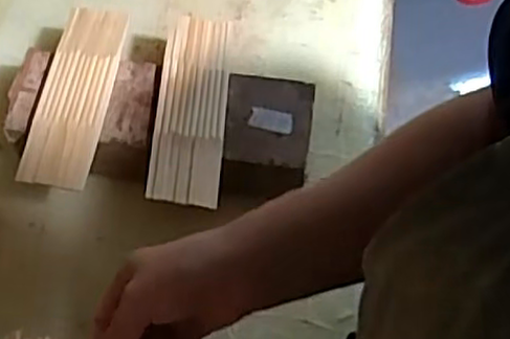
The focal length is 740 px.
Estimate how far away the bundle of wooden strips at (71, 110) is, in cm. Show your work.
Opposite edges: (100, 10), (48, 187)
Physical size ≈ 15.0 cm
Size in pixels = √((100 − 48)² + (187 − 10)²) = 184 px
Depth = focal length × physical size / size in pixels = 740 × 15.0 / 184 = 60.3 cm
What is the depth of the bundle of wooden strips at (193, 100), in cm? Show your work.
Opposite edges: (205, 19), (181, 206)
Physical size ≈ 14.9 cm
Size in pixels = √((205 − 181)² + (206 − 19)²) = 189 px
Depth = focal length × physical size / size in pixels = 740 × 14.9 / 189 = 58.3 cm
